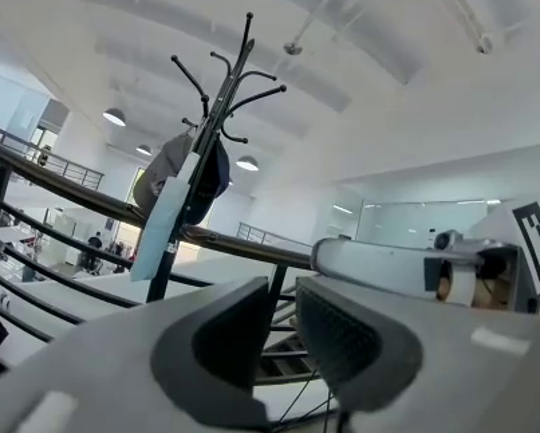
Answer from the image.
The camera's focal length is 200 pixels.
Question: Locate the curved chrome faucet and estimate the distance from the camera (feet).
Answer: not visible

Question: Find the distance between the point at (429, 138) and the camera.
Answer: 6 feet

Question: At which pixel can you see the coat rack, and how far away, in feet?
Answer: (217, 121), 2 feet

